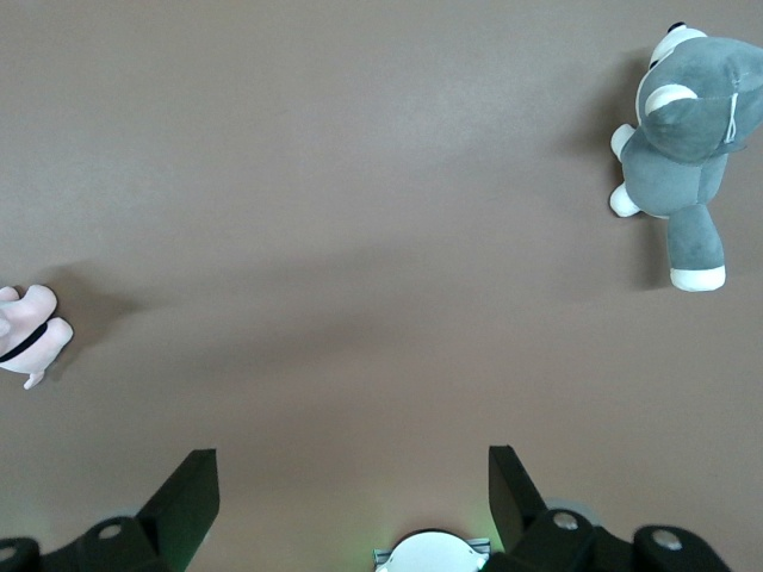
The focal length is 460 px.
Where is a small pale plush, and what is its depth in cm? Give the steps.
Pixel: (32, 339)
Opposite edges: (36, 285), (36, 384)
Span in the image = 384 − 285 = 99 px
True span ≈ 14.3 cm
Depth = focal length × true span / span in the image = 460 × 14.3 / 99 = 66.4 cm
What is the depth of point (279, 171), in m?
0.59
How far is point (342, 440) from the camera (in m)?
0.68
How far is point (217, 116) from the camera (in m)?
0.58
